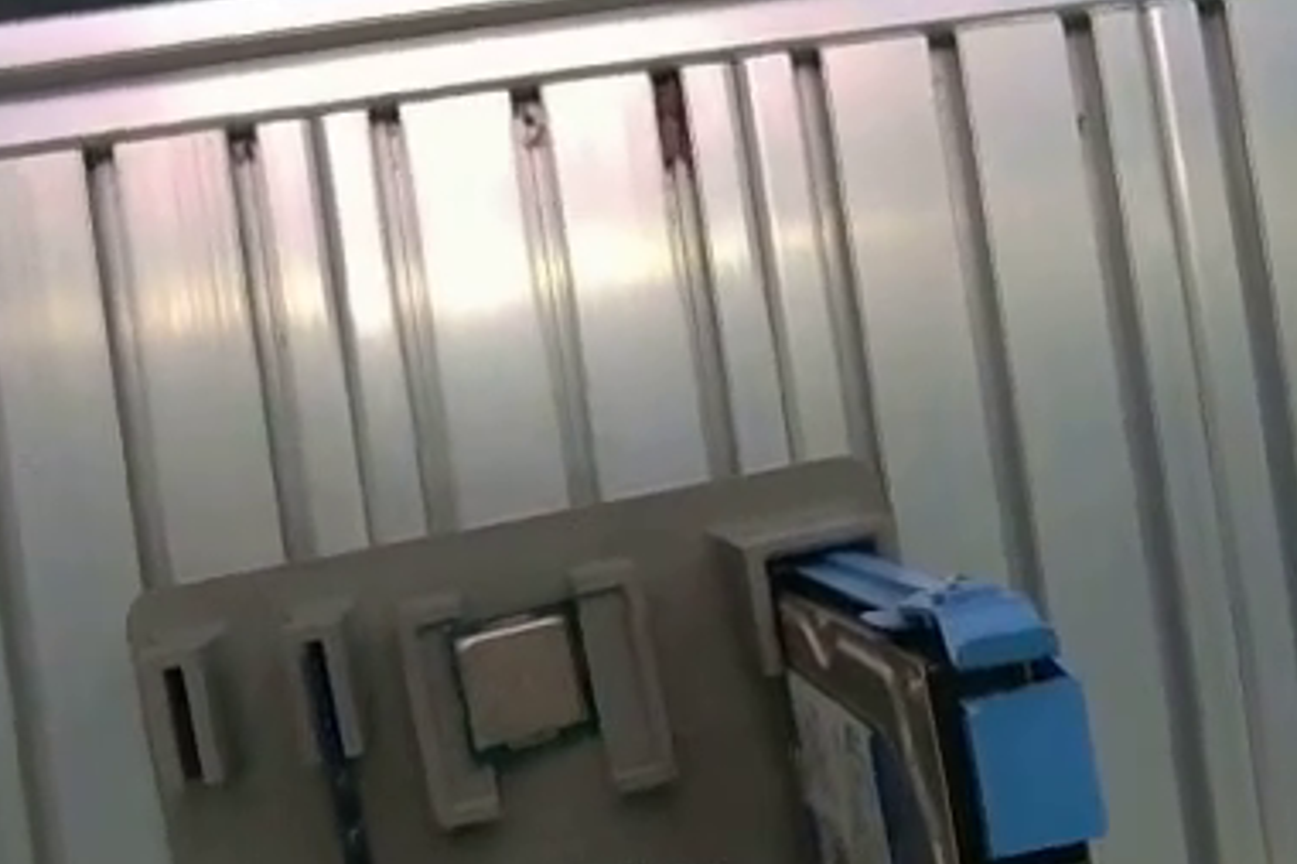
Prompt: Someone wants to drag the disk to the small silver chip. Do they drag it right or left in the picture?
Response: left

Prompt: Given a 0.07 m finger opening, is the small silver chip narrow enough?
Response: yes

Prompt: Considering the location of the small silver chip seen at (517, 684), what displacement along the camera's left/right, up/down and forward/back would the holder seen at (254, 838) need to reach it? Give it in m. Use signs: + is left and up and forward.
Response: (-0.071, 0.043, -0.006)

